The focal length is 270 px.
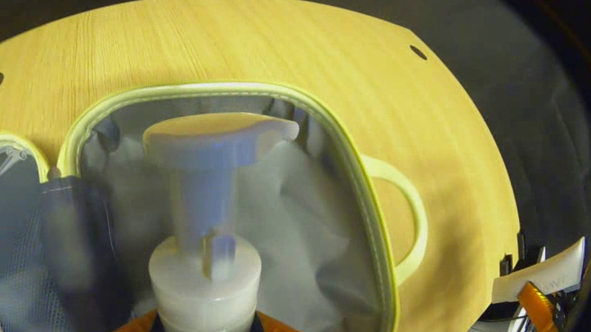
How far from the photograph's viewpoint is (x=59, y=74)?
0.207m

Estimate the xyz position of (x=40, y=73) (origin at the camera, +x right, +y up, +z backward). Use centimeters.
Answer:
(-29.8, 16.4, -19.6)

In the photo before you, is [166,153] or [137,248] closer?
[166,153]

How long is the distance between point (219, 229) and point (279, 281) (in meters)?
0.133

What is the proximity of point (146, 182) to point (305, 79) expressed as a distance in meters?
0.254

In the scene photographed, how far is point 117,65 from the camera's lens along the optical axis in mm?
243

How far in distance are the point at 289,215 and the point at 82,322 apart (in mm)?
183

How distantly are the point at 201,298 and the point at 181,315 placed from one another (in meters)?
0.017

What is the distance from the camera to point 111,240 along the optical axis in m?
0.155

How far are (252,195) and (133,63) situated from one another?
0.765ft

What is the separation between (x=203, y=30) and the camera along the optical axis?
0.321m

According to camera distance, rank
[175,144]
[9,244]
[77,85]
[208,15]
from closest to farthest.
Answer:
[175,144] < [9,244] < [77,85] < [208,15]

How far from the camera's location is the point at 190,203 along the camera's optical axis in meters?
0.078

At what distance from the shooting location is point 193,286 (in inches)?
3.20

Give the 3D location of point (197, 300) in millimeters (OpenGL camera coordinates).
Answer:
(-33, -56, -78)

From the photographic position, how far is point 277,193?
22.2cm

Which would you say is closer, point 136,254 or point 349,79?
point 136,254

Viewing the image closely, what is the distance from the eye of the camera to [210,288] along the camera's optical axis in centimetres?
8.3

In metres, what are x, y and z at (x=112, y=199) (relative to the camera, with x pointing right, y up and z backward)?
(-0.144, -0.026, -0.170)

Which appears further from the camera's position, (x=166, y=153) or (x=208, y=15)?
(x=208, y=15)

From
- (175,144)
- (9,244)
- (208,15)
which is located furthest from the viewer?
(208,15)

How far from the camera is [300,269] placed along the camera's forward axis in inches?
7.92

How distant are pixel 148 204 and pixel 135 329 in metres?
0.119
